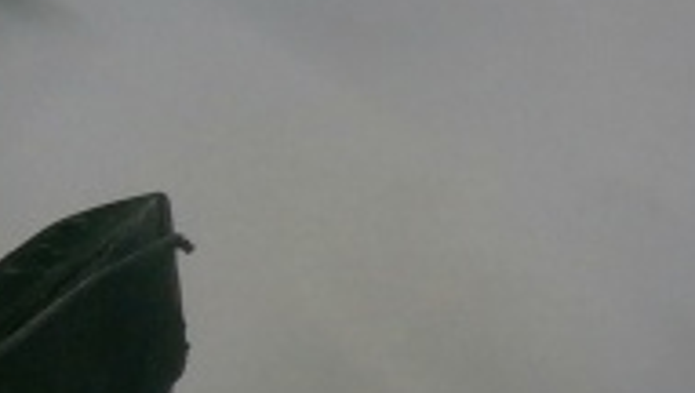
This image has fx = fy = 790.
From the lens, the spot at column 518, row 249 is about 23.0 centimeters away.
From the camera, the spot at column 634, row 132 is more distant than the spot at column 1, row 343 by 19.2 centimeters.
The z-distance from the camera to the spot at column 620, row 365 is 19.6 centimeters.
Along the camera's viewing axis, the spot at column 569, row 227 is 23.3 centimeters out.
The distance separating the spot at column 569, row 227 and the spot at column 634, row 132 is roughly 5.0 centimeters.
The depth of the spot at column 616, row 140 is 25.7 centimeters.
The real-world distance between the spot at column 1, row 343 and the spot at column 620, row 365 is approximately 16.5 centimeters.
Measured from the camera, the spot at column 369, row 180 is 26.2 centimeters away.
